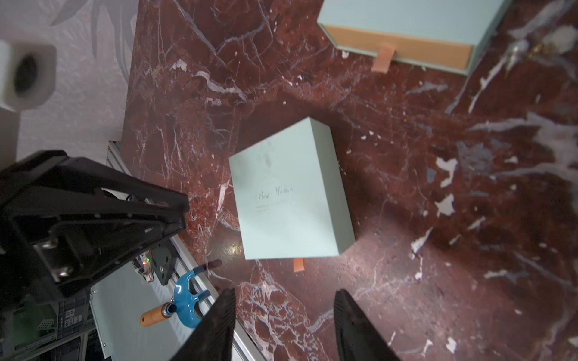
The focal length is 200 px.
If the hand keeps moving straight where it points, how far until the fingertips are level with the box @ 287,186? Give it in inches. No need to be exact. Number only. 3
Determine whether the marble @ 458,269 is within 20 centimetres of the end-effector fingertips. Yes.
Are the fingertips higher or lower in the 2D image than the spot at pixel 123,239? Lower.
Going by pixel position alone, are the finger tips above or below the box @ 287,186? Below.
